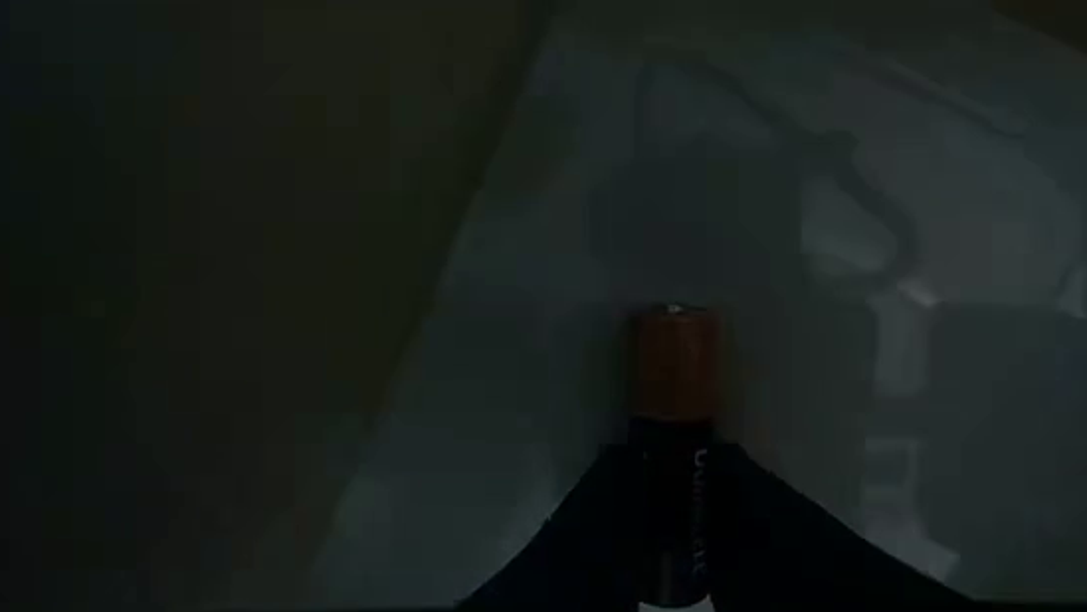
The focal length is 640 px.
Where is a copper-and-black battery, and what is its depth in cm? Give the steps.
Pixel: (676, 327)
Endpoints: (668, 605), (676, 306)
Size in pixels = sqrt((676 - 668)^2 + (605 - 306)^2) = 299 px
Physical size ≈ 4.5 cm
Depth = focal length * physical size / size in pixels = 640 * 4.5 / 299 = 9.6 cm
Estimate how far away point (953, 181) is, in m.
0.097
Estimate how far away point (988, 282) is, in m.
0.099
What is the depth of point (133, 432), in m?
0.122
